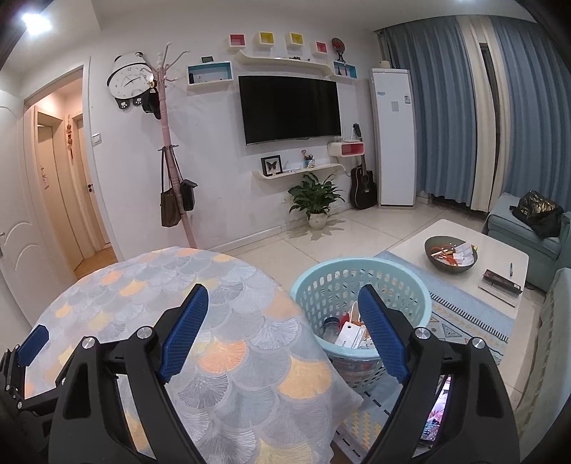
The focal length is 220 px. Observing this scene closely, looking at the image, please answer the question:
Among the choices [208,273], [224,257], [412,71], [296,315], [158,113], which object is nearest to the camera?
[296,315]

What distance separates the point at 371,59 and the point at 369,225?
224.2 cm

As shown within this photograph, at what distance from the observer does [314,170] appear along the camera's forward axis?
2.17 m

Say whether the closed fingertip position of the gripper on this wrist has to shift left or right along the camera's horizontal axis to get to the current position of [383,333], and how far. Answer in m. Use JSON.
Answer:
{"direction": "right", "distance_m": 0.041}

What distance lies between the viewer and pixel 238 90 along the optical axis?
5.111 feet

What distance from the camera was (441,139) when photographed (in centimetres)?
192.9

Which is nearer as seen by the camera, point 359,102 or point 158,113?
point 158,113

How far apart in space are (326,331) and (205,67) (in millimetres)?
1931

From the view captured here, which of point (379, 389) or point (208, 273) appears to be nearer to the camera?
point (208, 273)

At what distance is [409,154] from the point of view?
2.12 metres

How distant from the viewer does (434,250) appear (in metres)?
0.82

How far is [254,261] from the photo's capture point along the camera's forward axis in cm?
176.1

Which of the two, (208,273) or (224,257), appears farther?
(224,257)

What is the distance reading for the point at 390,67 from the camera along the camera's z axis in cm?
185.4

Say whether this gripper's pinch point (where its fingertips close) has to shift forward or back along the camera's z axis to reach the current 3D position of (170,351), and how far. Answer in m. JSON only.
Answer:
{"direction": "back", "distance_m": 0.065}

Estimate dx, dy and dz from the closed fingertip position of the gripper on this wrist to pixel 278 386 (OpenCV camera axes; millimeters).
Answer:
(-7, 104, 37)

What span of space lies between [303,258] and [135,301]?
4.904 feet

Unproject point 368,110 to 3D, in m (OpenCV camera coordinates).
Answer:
(1.031, -1.510, 2.294)

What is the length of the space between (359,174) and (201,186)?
5.728 ft

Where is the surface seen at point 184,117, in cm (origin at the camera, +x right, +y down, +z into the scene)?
(-79.2, -89.8, 143.3)

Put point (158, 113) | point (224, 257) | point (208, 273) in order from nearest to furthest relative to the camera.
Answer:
point (208, 273)
point (224, 257)
point (158, 113)

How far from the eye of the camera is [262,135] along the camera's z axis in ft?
5.72

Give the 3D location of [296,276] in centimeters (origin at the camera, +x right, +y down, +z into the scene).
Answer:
(8.0, 31.2, 153.2)

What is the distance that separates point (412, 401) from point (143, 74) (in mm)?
1989

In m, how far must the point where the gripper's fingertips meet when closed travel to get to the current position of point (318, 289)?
0.37

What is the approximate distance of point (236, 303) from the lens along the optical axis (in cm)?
27.6

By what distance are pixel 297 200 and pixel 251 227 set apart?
0.49m
